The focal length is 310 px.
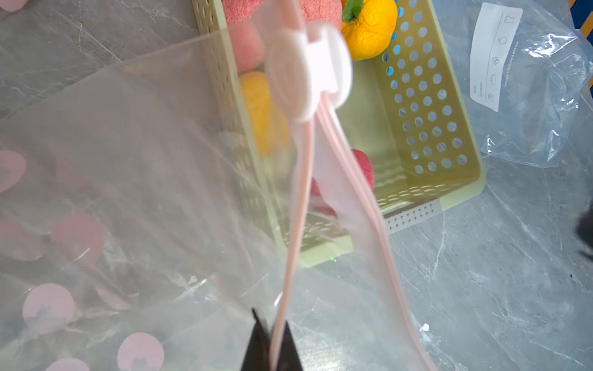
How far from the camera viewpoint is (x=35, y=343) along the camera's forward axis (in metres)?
0.198

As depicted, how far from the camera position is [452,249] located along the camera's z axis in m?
0.380

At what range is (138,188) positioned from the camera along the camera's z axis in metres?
0.234

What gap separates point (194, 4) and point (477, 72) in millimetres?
395

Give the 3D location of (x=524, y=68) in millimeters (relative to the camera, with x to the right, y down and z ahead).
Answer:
(322, -158, 454)

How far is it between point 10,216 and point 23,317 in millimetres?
63

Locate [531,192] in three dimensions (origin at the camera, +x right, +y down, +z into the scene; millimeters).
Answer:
(330, 7, 466)

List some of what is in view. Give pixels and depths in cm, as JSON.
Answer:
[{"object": "zip-top bag", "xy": [128, 158], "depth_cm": 23.2}]

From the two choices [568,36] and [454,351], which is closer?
[454,351]

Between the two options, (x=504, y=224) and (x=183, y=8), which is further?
(x=504, y=224)

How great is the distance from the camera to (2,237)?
0.633 feet

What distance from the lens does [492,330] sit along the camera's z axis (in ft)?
1.288

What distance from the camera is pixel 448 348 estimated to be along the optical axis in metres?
0.359

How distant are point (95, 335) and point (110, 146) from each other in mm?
127

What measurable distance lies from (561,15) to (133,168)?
2.507 ft

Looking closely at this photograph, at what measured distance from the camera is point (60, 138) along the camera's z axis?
0.695 feet

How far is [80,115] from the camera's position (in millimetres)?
219

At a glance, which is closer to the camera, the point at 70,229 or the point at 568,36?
the point at 70,229
